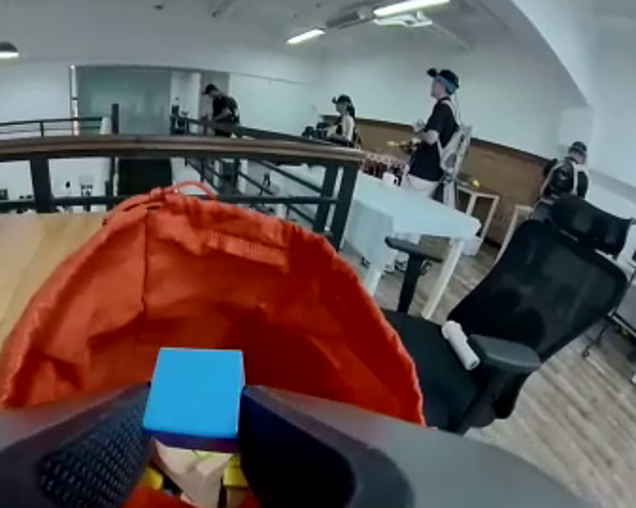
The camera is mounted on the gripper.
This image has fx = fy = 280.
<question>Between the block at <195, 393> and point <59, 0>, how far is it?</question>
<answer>732 centimetres.</answer>
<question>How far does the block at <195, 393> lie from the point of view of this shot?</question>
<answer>9 centimetres.</answer>
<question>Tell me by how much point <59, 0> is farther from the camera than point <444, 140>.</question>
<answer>38 centimetres.</answer>
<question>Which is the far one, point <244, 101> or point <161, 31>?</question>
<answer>Point <244, 101>.</answer>
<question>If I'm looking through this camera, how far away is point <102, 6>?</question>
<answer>348 centimetres.</answer>
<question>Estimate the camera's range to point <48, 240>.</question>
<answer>50 centimetres.</answer>
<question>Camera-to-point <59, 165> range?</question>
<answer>431 centimetres.</answer>
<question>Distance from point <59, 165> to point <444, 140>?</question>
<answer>692 centimetres.</answer>
